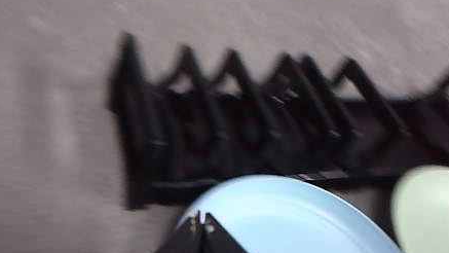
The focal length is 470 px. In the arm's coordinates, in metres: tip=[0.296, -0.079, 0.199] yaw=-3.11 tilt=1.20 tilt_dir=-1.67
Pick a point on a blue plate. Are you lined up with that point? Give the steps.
Blue plate: pixel (303, 233)
Going straight down, the gripper lands: below the picture
Gap right in the picture ≈ 0.149 m
Gap up in the picture ≈ 0.153 m
Picture right, in the arm's axes = (cos(yaw), sin(yaw)) = (cos(-3.11), sin(-3.11)) = (-1.000, -0.032)
Picture up, in the arm's axes = (-sin(yaw), cos(yaw)) = (0.032, -1.000)
Move = gap right * picture right + gap up * picture up = 0.149 * (-1.000, -0.032) + 0.153 * (0.032, -1.000) = (-0.144, -0.158) m
Goal = tip + move = (0.296, -0.079) + (-0.144, -0.158) = (0.152, -0.237) m
Length of the move = sqrt((-0.144)^2 + (-0.158)^2) = 0.214 m
Lined up (within 0.02 m)? 0.214 >= 0.02, so no
